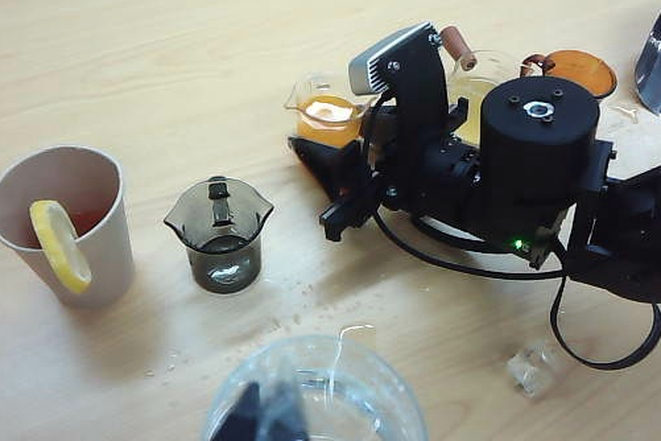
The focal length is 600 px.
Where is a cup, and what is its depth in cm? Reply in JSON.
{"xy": [73, 176], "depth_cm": 38.5}
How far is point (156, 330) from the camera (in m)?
0.397
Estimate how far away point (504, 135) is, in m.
0.309
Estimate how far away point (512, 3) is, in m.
0.653
